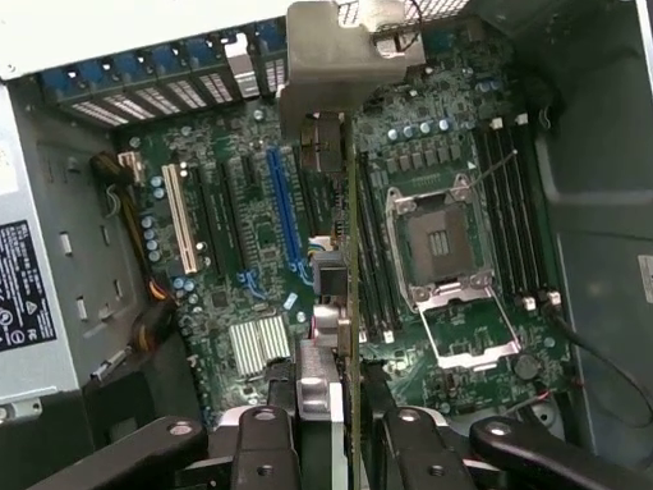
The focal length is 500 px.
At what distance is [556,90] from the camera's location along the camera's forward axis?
36.4cm

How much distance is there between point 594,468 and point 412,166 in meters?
0.329

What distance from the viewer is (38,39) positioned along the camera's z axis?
236 millimetres

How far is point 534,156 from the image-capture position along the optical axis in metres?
0.409

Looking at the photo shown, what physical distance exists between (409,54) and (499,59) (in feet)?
0.277

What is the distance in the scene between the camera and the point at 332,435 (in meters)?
0.120

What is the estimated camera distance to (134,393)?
28.5 centimetres

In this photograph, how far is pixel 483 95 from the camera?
1.325 ft

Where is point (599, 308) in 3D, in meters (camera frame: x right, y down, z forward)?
(0.198, 0.046, 0.377)

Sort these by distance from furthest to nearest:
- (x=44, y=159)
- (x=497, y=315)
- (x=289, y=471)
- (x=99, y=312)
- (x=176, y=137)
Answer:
(x=497, y=315) → (x=176, y=137) → (x=99, y=312) → (x=44, y=159) → (x=289, y=471)

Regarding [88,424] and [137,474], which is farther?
[88,424]

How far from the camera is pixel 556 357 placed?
1.398 feet

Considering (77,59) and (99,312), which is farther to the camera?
(99,312)

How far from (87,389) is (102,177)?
0.506 ft

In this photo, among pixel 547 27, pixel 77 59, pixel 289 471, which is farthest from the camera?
pixel 547 27

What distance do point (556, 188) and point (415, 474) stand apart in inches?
14.49

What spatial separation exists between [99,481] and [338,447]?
0.056m

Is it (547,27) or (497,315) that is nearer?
(547,27)

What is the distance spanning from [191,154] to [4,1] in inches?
8.06

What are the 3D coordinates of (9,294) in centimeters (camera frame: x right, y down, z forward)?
(-16.4, 2.6, 25.0)

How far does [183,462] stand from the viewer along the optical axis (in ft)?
0.309

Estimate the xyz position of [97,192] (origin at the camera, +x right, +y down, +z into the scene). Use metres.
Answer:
(-0.158, -0.036, 0.338)

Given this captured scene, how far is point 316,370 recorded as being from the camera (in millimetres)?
135
